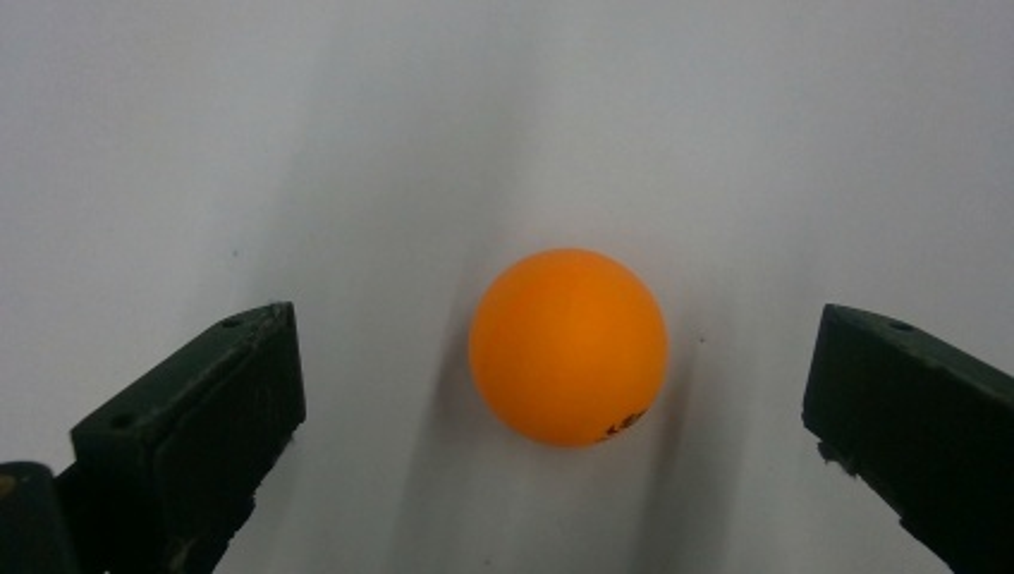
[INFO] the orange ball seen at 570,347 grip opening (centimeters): 3.9
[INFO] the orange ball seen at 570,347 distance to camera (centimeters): 9.5
